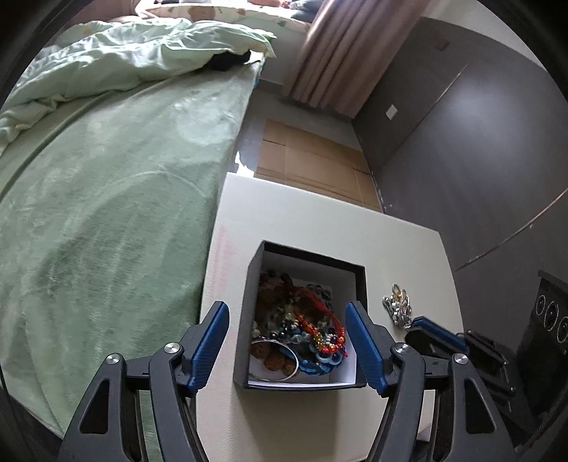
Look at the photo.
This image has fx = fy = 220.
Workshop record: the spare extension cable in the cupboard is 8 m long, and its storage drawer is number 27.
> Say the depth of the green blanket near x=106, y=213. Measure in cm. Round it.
Close to 18 centimetres.
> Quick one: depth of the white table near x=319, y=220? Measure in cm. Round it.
It's 29 centimetres away.
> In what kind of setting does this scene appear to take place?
A bedroom, beside a bed
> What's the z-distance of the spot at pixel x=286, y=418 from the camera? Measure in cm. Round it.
Estimated at 16 centimetres.
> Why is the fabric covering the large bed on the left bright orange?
The fabric on the left is not orange; it is a pale green.
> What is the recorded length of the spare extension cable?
8 m
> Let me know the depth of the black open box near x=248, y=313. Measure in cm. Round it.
Close to 16 centimetres.
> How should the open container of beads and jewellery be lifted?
Keep it level, gripping its sides gently
